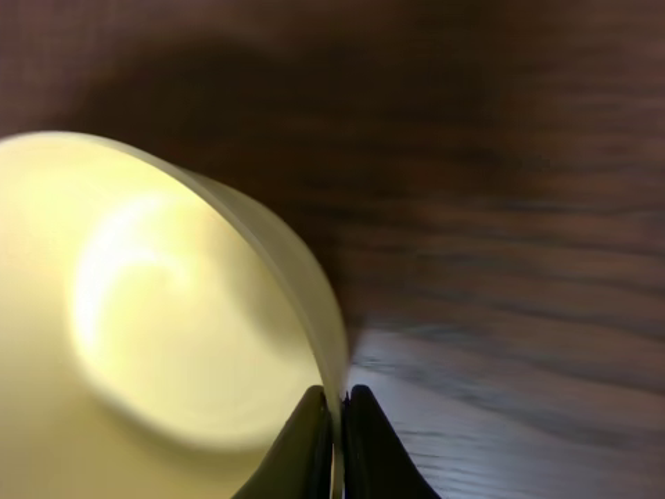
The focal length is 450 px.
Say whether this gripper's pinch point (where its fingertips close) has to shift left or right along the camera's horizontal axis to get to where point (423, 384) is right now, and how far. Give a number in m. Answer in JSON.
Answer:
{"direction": "right", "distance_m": 0.030}

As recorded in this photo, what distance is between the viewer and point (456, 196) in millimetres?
135

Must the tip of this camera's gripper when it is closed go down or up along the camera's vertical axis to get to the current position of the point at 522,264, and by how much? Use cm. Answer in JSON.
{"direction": "up", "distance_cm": 3.0}

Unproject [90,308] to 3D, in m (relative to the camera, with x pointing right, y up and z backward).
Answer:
(-0.078, -0.019, -0.144)

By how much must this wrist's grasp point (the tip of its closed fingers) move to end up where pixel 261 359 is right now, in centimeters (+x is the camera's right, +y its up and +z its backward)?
(-2.1, 0.0, -4.3)

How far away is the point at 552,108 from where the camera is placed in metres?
0.129

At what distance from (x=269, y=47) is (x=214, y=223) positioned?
0.057 meters

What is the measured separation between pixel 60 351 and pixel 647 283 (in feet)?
0.586

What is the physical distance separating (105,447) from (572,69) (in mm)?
176

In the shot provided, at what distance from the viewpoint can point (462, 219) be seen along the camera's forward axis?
136mm

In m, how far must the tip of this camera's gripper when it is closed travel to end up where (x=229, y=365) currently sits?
0.054

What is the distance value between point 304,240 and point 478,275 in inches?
2.17

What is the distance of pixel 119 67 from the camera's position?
145mm

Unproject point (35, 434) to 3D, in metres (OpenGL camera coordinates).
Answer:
(-0.085, -0.053, -0.127)

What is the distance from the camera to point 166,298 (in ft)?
0.465

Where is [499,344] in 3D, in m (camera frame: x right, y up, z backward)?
(0.052, -0.029, -0.139)

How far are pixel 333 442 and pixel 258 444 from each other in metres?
0.069

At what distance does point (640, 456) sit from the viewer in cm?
13.7

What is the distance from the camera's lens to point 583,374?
13.7 cm

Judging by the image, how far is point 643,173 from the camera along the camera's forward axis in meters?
0.127

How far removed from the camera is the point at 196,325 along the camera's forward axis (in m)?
0.141

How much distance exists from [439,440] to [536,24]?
5.08 inches
